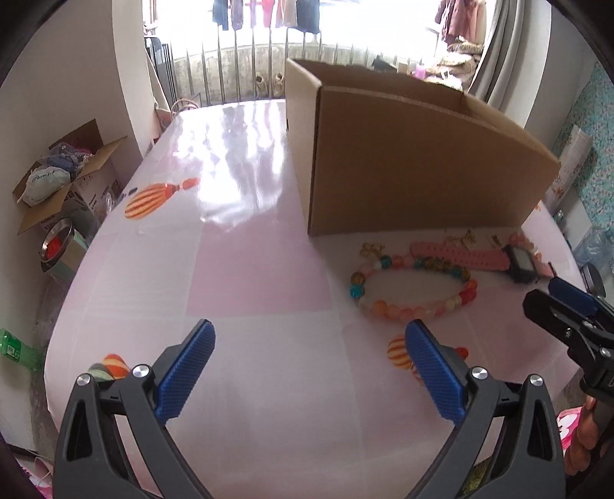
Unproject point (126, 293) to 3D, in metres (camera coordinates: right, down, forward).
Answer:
(-0.155, 0.029, 0.156)

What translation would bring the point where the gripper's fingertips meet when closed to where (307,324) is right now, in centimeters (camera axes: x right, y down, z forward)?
(0.0, 0.9, 2.6)

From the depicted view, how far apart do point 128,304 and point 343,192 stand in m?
0.195

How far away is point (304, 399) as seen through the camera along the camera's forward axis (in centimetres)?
12.6

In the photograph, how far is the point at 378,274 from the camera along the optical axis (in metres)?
0.184

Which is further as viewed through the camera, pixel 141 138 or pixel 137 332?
pixel 141 138

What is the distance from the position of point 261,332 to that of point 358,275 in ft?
0.274

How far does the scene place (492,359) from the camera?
139mm

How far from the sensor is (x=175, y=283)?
16.6 cm

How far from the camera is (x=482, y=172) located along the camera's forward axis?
162mm

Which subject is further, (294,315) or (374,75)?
(374,75)

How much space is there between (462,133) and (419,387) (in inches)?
7.34

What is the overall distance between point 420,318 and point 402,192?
101mm

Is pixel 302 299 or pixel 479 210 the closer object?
pixel 302 299

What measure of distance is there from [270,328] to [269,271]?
0.151ft

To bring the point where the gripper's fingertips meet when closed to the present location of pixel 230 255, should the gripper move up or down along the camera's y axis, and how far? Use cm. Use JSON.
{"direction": "up", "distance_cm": 3.8}

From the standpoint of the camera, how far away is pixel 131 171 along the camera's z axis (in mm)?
759

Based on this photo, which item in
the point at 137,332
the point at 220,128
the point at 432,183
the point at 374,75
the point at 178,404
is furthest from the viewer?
the point at 220,128

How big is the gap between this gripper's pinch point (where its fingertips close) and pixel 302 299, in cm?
3.7

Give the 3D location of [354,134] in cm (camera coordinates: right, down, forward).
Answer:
(3.0, -8.0, 13.5)

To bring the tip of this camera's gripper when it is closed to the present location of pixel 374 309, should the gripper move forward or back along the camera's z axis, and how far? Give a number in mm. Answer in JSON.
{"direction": "forward", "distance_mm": 34}

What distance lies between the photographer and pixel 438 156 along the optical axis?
15.0 cm

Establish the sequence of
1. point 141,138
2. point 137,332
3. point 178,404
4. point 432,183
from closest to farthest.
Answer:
point 178,404
point 137,332
point 432,183
point 141,138

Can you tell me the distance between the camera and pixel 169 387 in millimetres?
64

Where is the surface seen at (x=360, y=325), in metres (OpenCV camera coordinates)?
(0.037, 0.046, 0.157)

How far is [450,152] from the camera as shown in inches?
5.77
